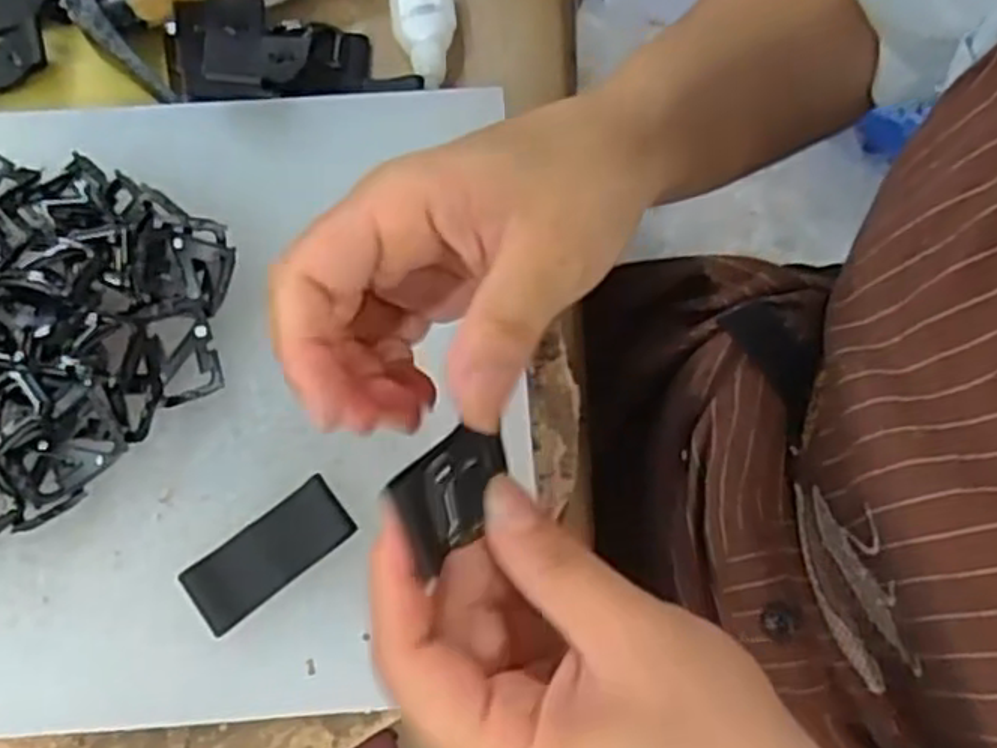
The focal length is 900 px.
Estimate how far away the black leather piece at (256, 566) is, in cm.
32.9
